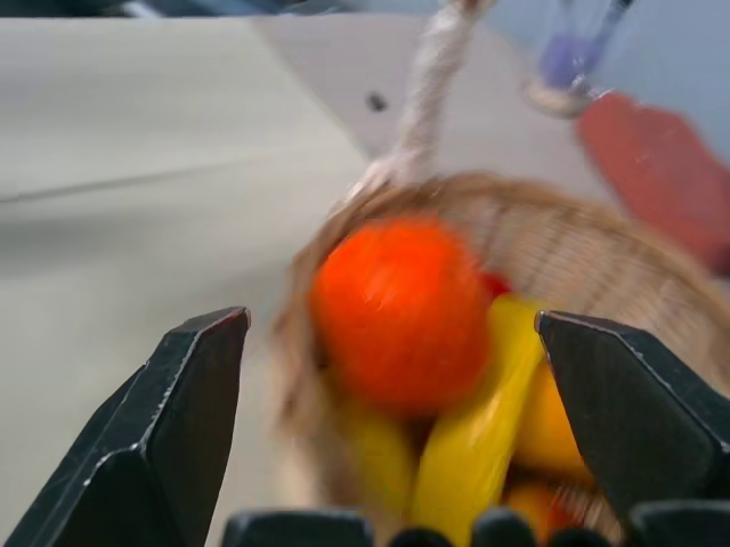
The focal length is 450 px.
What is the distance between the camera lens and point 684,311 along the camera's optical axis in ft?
0.707

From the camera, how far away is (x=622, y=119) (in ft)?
1.540

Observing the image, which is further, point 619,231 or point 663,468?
point 619,231

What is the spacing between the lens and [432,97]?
18.3 centimetres

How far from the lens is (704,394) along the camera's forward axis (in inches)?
2.53

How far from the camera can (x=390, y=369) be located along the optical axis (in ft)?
0.500

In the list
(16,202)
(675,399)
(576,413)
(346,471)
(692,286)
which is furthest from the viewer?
(16,202)

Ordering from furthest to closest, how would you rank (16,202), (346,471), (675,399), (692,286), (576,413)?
(16,202) > (692,286) > (346,471) > (576,413) > (675,399)

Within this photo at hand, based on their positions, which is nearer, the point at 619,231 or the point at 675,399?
the point at 675,399

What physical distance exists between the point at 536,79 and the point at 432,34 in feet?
1.476

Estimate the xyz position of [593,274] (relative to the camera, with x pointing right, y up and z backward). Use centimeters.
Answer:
(13.1, 0.0, -25.1)

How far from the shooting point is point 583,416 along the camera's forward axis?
0.278 ft

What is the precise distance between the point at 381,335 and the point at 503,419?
62mm

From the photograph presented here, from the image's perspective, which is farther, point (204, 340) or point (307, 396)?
point (307, 396)

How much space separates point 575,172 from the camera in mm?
468

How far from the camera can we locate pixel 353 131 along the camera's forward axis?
42.9 cm

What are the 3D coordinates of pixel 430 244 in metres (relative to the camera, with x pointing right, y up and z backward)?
(0.025, 0.010, -0.161)

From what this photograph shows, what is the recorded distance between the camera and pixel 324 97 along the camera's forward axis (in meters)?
0.467

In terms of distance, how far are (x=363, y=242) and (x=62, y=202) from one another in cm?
24.7

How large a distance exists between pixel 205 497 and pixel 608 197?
1.555 ft

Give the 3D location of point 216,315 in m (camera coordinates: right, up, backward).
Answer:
(-0.030, -0.009, -0.094)

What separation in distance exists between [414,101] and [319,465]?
5.65 inches
